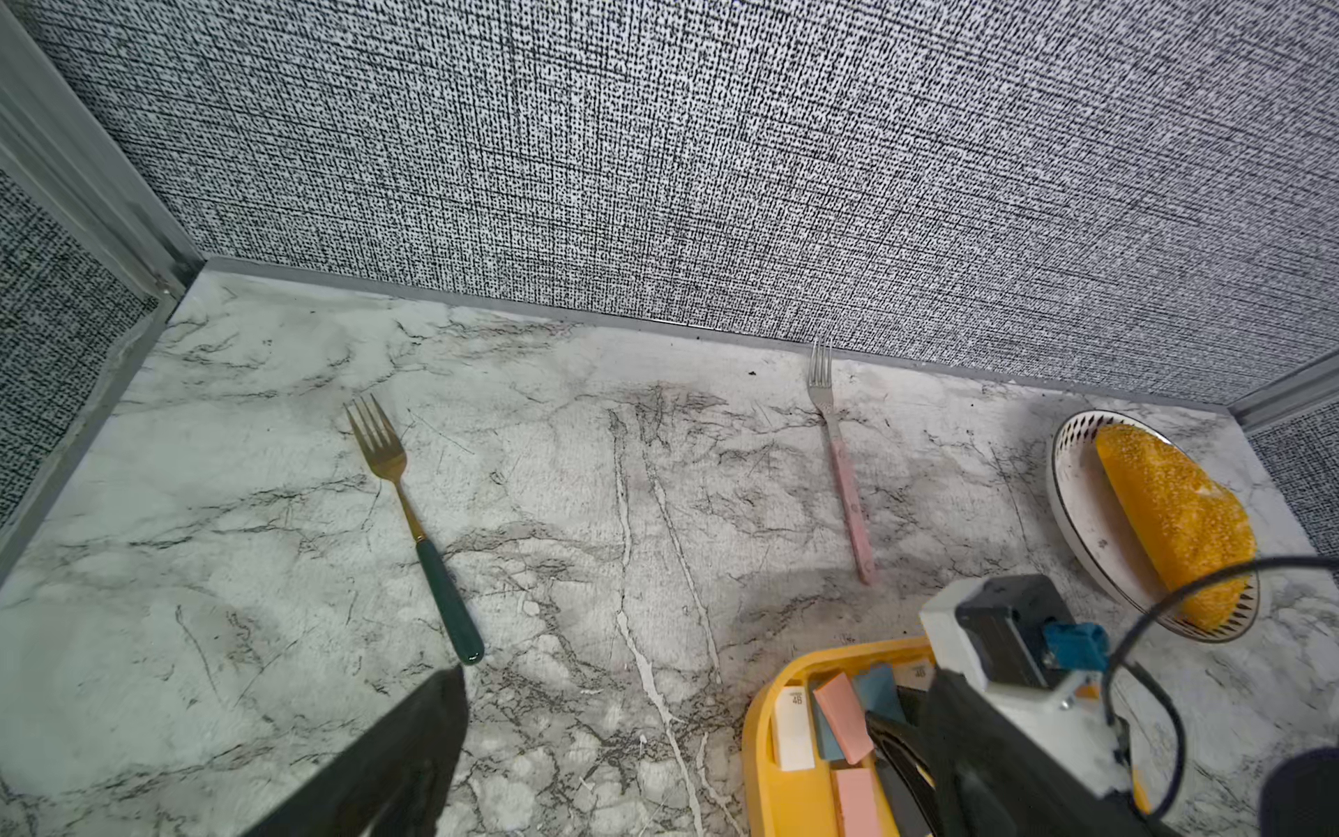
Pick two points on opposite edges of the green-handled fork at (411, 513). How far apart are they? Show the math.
True size ≈ 19.7 cm
Endpoints: (359, 400), (480, 658)
Size in the image = √((480 - 359)² + (658 - 400)²) = 285 px
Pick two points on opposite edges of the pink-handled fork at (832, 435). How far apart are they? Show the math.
True size ≈ 21.6 cm
Endpoints: (813, 341), (863, 583)
Size in the image = √((863 - 813)² + (583 - 341)²) = 247 px
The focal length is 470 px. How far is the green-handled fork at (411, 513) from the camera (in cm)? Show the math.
Distance = focal length × true size / size in the image = 470 × 19.7 / 285 = 32.5 cm
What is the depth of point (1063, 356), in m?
0.523
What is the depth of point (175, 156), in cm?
33.5
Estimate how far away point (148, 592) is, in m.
0.269
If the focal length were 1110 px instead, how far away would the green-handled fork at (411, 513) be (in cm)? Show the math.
Distance = focal length × true size / size in the image = 1110 × 19.7 / 285 = 76.7 cm
